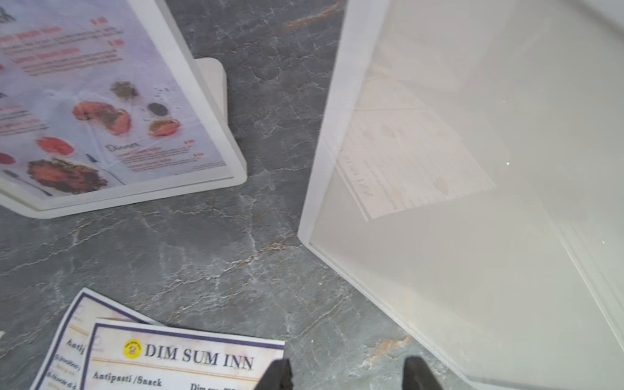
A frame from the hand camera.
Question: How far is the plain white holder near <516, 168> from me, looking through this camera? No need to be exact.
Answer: 7 centimetres.

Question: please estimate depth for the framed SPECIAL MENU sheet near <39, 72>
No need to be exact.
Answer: 16 centimetres.

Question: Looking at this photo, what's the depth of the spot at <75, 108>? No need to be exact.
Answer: 18 centimetres.

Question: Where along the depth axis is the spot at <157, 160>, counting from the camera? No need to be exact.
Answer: 22 centimetres.

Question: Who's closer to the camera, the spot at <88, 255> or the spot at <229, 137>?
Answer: The spot at <229, 137>.

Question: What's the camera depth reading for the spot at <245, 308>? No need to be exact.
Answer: 24 centimetres.

